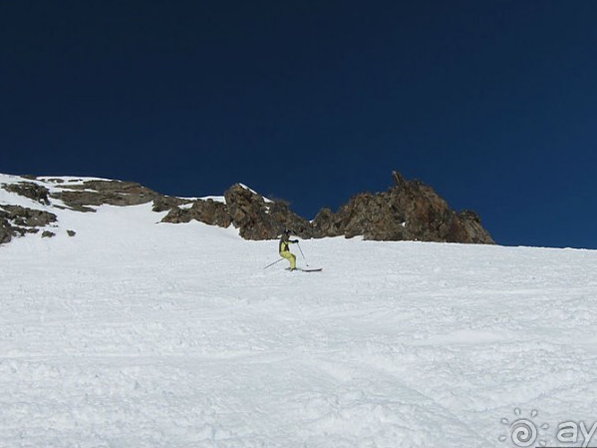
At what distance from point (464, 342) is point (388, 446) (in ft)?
12.2

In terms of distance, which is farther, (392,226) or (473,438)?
(392,226)

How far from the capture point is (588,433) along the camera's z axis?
4682mm

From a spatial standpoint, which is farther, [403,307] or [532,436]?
[403,307]

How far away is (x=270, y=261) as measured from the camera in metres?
21.0

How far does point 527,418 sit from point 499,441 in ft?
2.02

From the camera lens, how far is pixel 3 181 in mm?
55605

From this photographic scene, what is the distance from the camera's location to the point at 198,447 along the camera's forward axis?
4.86 m

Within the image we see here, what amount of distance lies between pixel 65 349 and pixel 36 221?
35102mm

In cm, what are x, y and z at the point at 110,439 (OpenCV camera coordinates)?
(-214, 245, 507)

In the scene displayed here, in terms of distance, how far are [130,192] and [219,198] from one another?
1599cm

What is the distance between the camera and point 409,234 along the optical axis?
42.0 metres

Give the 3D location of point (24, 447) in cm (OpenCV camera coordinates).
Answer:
(-304, 248, 493)

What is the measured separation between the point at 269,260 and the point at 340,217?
89.0ft

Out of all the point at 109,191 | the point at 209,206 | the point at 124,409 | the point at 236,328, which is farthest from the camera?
the point at 109,191

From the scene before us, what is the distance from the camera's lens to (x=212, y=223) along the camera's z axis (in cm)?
4885

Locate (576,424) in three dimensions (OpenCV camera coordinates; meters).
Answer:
(2.96, 2.13, 4.85)

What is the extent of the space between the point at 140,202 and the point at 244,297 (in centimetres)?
5249

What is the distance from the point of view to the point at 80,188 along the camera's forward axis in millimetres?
66169

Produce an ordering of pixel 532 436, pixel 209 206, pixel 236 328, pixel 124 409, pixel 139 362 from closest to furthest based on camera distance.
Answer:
pixel 532 436 < pixel 124 409 < pixel 139 362 < pixel 236 328 < pixel 209 206

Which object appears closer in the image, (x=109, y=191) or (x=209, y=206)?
(x=209, y=206)

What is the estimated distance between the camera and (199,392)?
6335mm

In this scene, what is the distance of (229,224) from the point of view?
47802mm
